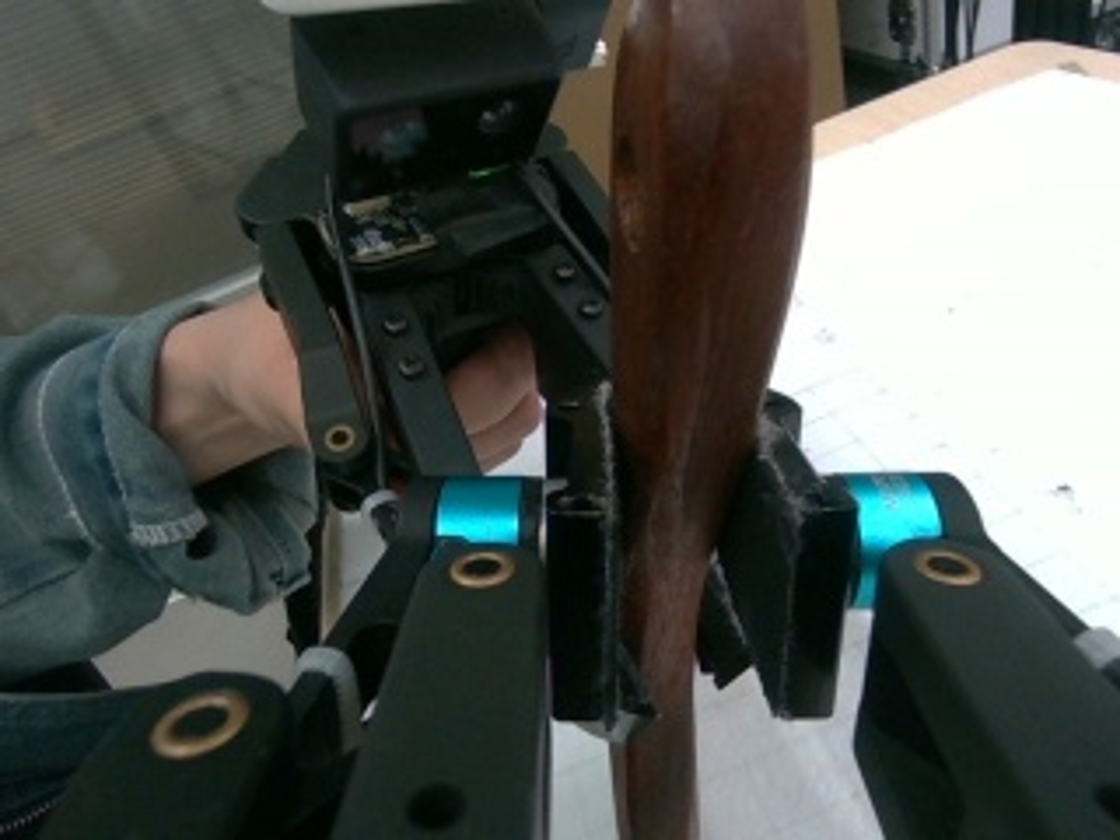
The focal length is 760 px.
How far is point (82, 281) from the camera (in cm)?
229.1
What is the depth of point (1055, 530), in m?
0.241
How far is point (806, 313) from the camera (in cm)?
37.2
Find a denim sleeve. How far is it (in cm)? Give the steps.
Location: (33, 526)
Edges: (50, 325), (90, 655)
Span in the image = sqrt((90 - 50)^2 + (655 - 325)^2) = 332 px
Actual span: about 13.0 cm
Distance = focal length * actual span / span in the image = 760 * 13.0 / 332 = 29.8 cm
